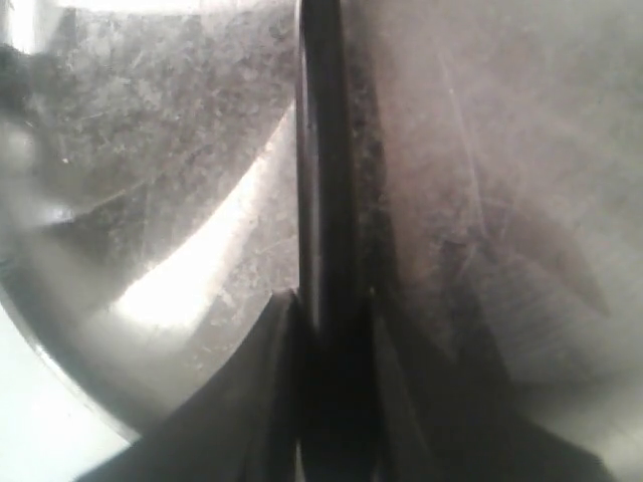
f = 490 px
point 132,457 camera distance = 6.7 centimeters
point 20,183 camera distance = 14.6 centimeters
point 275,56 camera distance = 12.2 centimeters
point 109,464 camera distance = 6.5 centimeters
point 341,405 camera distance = 9.9 centimeters
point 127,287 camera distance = 13.4 centimeters
